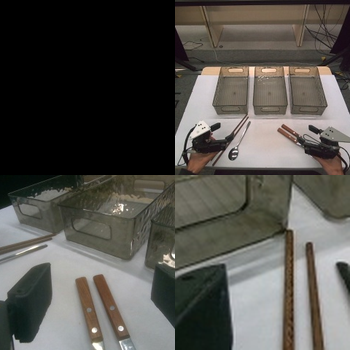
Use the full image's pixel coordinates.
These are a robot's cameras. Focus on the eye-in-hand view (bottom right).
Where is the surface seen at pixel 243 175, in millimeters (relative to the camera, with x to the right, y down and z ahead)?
(-10, -49, 225)

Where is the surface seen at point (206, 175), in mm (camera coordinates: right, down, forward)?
(-28, -44, 207)

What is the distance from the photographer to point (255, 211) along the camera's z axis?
23.6 cm

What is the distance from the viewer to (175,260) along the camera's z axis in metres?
0.23

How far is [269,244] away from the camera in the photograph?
261 mm

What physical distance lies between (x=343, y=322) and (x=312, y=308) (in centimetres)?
2.0

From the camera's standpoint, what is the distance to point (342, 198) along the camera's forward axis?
0.863 ft

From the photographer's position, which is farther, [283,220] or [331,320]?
[283,220]

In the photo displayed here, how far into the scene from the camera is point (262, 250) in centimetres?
25.7

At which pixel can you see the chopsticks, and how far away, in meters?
(289, 336), 0.206 meters

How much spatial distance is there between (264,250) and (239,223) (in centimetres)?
2.9

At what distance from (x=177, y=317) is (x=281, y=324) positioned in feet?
0.47

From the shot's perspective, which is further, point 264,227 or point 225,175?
point 264,227

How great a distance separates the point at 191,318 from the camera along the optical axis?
8.0 cm

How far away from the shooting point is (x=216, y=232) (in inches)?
9.15

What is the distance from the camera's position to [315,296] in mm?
226

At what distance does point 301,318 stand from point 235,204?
0.08 metres
